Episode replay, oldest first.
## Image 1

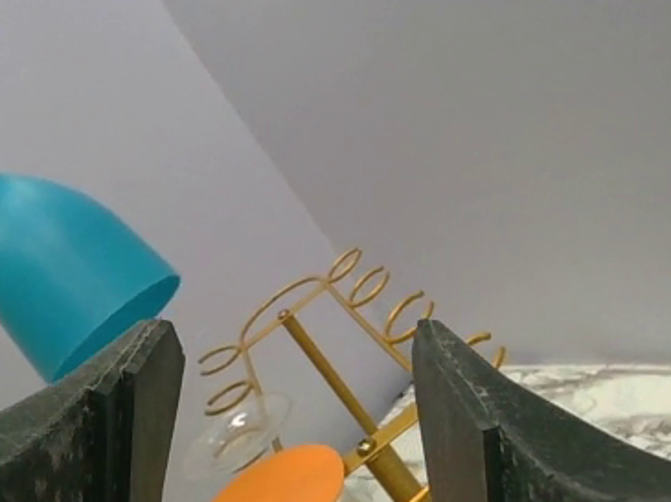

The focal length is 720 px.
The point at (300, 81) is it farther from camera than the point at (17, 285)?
yep
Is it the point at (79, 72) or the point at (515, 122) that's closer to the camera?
point at (515, 122)
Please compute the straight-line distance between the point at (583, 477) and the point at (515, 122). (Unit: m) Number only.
0.675
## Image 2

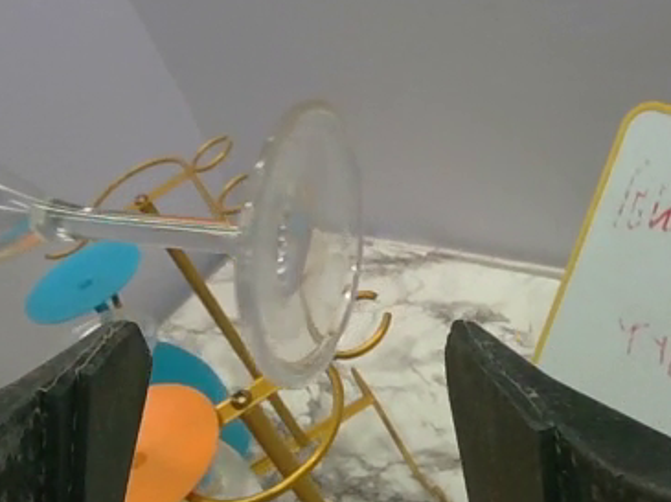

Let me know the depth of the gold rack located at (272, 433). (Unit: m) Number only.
0.310
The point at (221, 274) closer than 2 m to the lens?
yep
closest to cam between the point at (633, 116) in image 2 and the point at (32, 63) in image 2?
point at (633, 116) in image 2
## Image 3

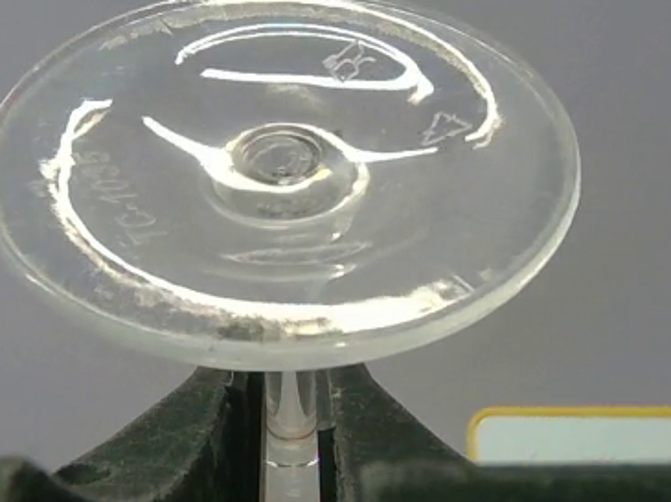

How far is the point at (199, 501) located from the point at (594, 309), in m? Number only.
0.560
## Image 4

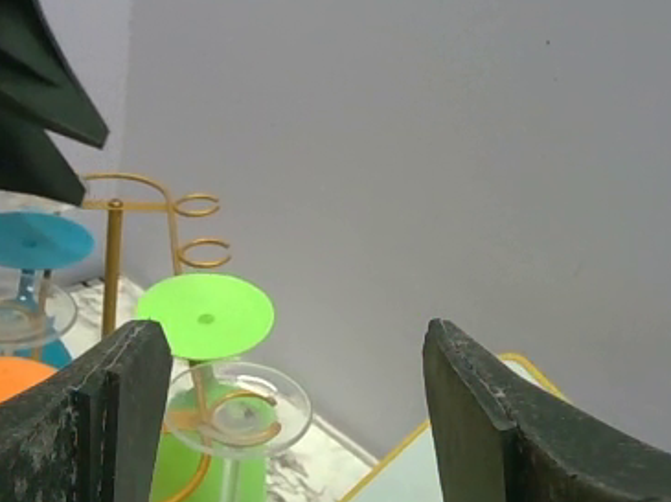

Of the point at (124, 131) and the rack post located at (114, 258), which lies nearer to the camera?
rack post located at (114, 258)
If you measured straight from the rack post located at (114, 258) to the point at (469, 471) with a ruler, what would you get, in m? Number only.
0.460
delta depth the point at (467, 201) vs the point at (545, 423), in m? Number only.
0.595
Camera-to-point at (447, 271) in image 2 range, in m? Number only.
0.848
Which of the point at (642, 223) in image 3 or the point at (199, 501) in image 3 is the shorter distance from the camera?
point at (199, 501) in image 3
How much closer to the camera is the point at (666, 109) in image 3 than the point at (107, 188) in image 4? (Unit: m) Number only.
0.543
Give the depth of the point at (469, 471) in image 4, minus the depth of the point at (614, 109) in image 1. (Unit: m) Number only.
-0.531
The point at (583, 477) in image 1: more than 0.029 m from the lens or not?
yep
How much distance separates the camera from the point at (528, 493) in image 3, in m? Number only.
0.032
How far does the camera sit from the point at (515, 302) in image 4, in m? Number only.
0.678
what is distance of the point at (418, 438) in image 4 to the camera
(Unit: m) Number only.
0.647
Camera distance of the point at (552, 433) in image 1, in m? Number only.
0.085
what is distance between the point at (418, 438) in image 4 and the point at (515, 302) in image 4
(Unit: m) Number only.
0.155
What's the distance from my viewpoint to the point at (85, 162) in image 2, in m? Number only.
0.899
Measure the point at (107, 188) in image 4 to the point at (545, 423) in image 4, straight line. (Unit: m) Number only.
1.026
